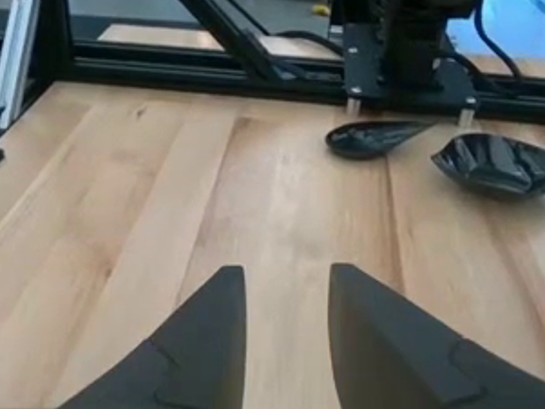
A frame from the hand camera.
Please tell me the depth of point <111, 123> as seen from the camera. Point <111, 123> sits about 52.8 centimetres away.
What's the additional depth of point <185, 151> compared with point <402, 333>? The gap is 41.8 centimetres.
What distance separates point <143, 261> from the camera? 37.8 centimetres from the camera.
Depth reading at point <301, 152>? The depth is 50.6 centimetres.
